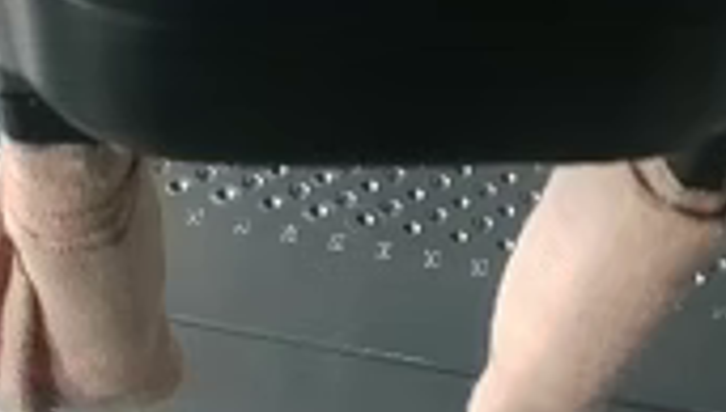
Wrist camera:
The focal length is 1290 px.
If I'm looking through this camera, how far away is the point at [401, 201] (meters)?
About 0.554 m.
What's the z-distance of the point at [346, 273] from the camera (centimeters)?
Depth: 52.0 cm.
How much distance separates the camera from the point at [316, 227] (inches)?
Depth: 21.1 in.
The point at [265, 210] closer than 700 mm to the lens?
yes
